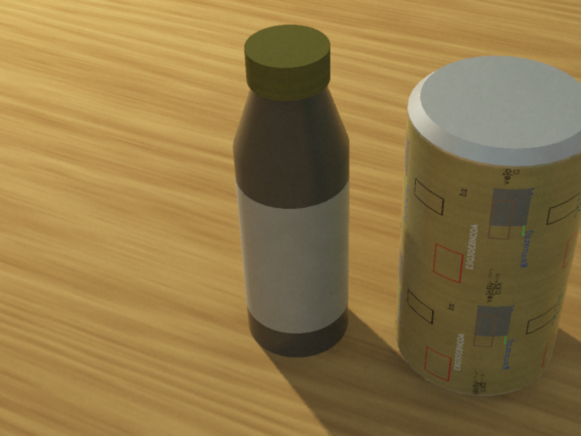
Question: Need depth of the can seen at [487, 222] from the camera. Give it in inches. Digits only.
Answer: 12.4

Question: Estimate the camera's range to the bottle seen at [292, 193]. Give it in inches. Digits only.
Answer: 13.3

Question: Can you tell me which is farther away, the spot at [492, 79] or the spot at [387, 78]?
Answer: spot at [387, 78]

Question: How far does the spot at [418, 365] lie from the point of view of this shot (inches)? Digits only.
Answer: 14.9

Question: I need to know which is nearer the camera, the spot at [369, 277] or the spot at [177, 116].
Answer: spot at [369, 277]

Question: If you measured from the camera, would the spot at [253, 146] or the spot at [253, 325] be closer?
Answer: spot at [253, 146]

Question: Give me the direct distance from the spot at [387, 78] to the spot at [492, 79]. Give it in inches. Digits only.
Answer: 9.3

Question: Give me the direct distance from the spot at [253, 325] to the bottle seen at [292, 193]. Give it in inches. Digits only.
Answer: 3.2

